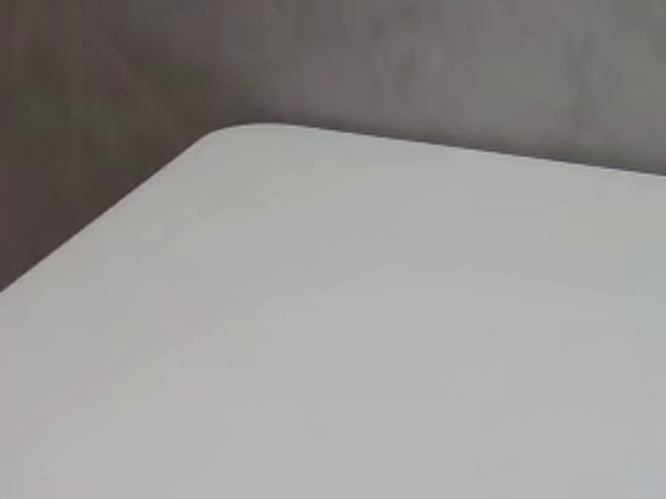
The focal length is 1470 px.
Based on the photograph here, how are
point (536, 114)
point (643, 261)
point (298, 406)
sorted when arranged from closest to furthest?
point (298, 406)
point (643, 261)
point (536, 114)

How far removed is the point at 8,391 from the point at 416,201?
0.16 metres

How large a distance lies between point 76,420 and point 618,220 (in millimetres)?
195

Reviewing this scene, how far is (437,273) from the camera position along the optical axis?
434mm

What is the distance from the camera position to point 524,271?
43.6cm

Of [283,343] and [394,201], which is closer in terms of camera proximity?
[283,343]

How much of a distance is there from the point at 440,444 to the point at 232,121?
0.25 metres

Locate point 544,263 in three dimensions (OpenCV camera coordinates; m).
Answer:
(0.064, 0.005, 0.441)

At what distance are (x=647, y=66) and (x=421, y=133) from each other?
91 millimetres

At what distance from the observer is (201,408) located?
1.189 feet

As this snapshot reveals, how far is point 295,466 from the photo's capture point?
13.36 inches

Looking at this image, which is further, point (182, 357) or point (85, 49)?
point (85, 49)

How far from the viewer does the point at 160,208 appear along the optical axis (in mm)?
477

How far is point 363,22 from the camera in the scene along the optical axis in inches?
20.90

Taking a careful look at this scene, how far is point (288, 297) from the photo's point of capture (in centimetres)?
41.7

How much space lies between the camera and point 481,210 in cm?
47.8

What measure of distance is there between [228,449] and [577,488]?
0.08 meters

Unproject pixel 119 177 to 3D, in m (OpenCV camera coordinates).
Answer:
(-0.086, -0.030, 0.605)

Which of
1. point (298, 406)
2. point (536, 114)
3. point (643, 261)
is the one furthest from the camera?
point (536, 114)

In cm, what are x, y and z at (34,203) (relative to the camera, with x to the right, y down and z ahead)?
(-12.3, -2.0, 62.7)

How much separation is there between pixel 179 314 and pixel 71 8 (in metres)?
0.21

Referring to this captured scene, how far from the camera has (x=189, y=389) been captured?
0.37m
